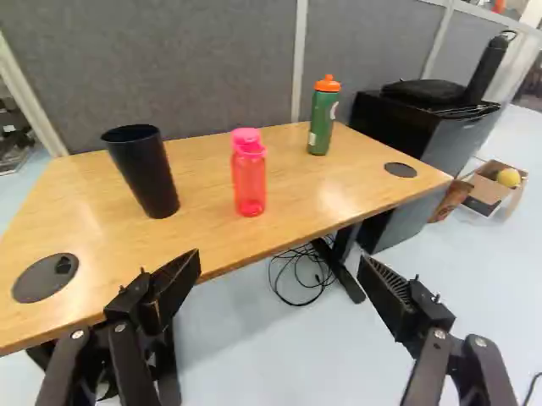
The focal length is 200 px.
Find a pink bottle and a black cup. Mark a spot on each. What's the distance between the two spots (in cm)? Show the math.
Pink bottle: pixel (249, 176), depth ≈ 36.8 cm
Black cup: pixel (146, 172), depth ≈ 34.7 cm
Difference across the image ≈ 17.3 cm
Depth difference = 36.8 − 34.7 = 2.1 cm
Total distance = √(difference across the image² + depth difference²) = √(17.3² + 2.1²) = 17.4 cm
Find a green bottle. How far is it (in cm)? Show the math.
Location: (323, 120)
Edges: (311, 113), (334, 117)
Size in pixels = √((334 − 311)² + (117 − 113)²) = 23 px
Real size ≈ 7.0 cm
Distance = focal length × real size ÷ size in pixels = 200 × 7.0 ÷ 23 = 60.9 cm
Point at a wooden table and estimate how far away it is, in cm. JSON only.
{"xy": [292, 215], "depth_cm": 44.7}
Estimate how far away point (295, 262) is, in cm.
119.2
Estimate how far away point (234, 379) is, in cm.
77.6
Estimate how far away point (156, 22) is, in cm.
56.7
